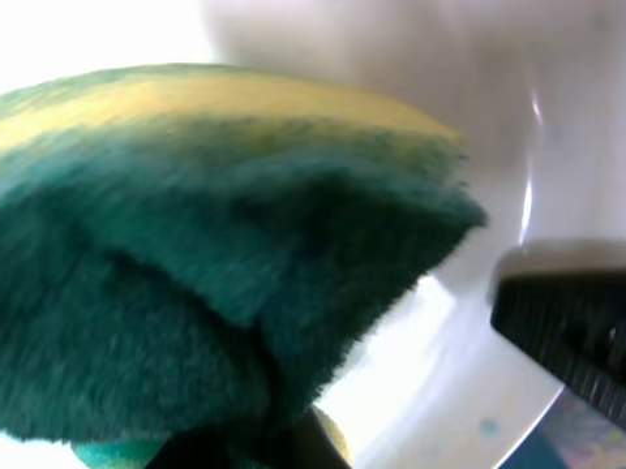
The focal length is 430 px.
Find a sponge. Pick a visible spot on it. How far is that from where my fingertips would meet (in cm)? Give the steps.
Where the fingertips would meet: pixel (246, 385), depth ~ 9.5 cm
Sponge: pixel (159, 261), depth ~ 7.2 cm
Ahead = object depth - fingertip depth = 7.2 - 9.5 = -2.3 cm
Right of the fingertips ~ -1.4 cm
Down from the fingertips ~ -2.9 cm
Distance = sqrt(ahead**2 + right**2 + down**2) = sqrt((-2.3)**2 + (-1.4)**2 + (-2.9)**2) = 4.0 cm
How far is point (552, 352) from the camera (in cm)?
9.9
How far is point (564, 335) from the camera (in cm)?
9.6
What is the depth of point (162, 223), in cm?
7.0
